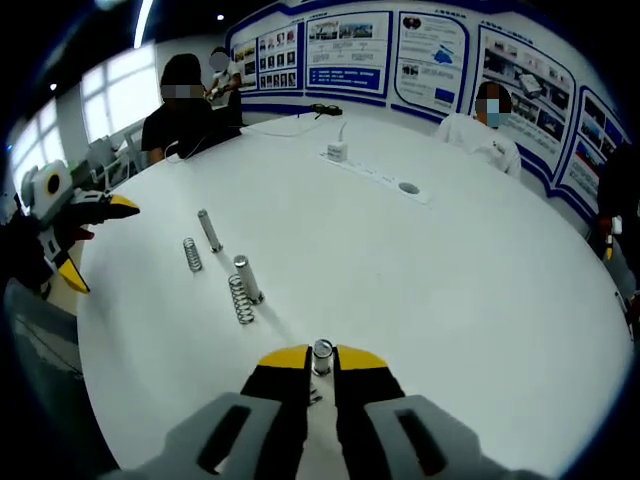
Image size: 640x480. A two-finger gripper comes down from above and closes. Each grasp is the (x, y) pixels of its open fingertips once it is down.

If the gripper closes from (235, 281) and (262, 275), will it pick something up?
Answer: Yes

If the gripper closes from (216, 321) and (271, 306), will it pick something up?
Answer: No

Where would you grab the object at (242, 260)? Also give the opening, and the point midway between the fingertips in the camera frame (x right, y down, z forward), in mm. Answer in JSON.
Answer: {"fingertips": [[226, 303], [273, 265]], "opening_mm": 55, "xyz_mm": [-64, 32, 174]}

